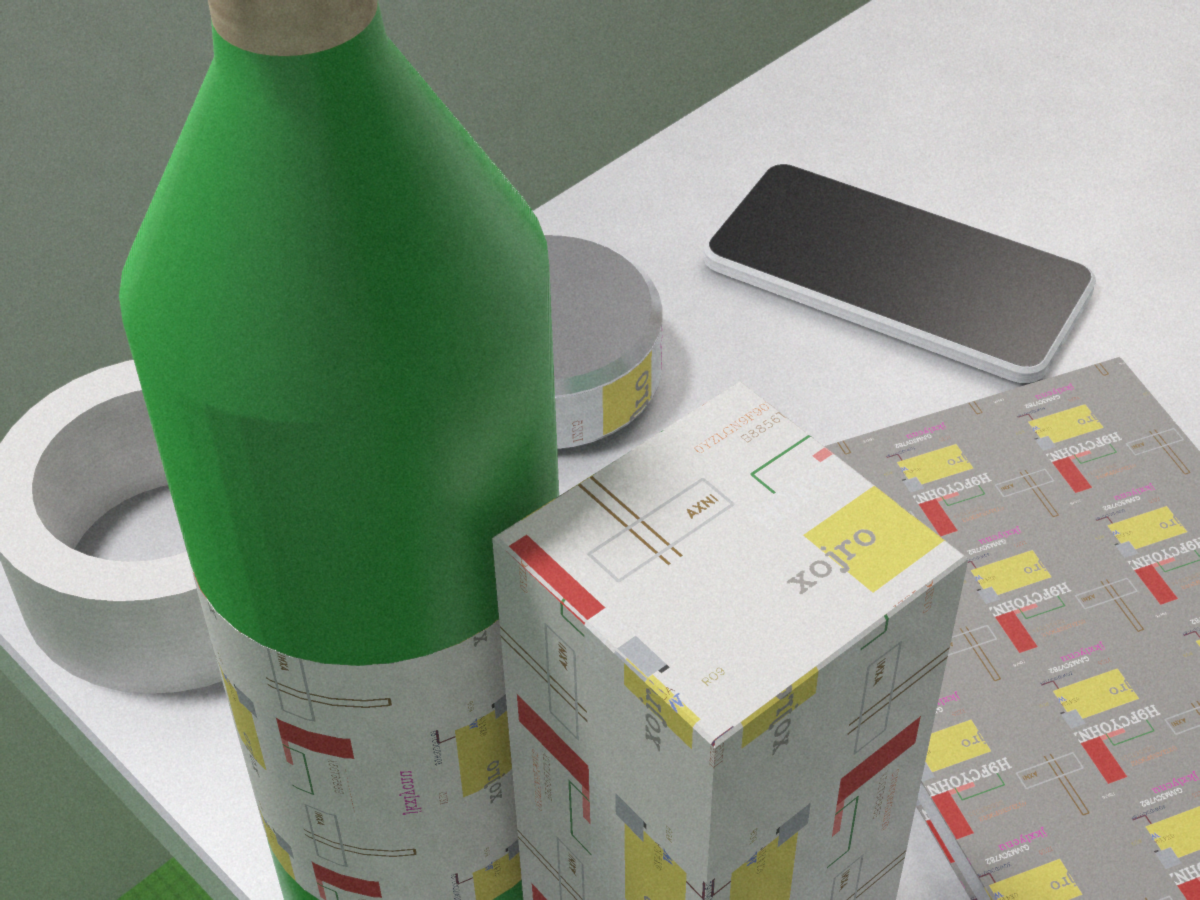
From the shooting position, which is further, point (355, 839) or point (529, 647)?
point (355, 839)

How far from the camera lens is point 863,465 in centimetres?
63.2

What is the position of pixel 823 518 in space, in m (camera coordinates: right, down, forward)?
(0.047, 0.014, 0.382)

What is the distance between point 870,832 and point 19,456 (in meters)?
0.31

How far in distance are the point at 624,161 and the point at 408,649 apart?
16.07 inches

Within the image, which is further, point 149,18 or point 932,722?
point 149,18

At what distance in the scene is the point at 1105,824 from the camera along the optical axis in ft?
1.75

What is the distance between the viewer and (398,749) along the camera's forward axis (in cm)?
42.8

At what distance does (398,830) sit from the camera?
0.45 m

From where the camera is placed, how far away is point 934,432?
2.105 ft

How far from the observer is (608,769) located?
394 mm

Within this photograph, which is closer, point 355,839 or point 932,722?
point 932,722

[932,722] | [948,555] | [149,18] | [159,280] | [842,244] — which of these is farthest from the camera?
[149,18]

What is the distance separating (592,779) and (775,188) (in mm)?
391

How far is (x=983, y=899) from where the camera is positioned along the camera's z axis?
528mm

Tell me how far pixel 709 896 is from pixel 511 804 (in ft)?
0.30

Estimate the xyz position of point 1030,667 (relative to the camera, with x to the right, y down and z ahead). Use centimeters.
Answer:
(13.5, 6.8, 57.2)

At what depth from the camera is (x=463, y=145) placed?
356 millimetres

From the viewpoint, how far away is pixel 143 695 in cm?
58.7

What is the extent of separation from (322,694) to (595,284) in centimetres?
28.5

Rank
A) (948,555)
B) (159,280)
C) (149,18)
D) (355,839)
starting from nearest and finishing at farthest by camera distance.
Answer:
(159,280) → (948,555) → (355,839) → (149,18)

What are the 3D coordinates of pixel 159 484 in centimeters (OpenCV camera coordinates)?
(-15.6, 1.2, 64.7)

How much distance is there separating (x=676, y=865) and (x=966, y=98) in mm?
495
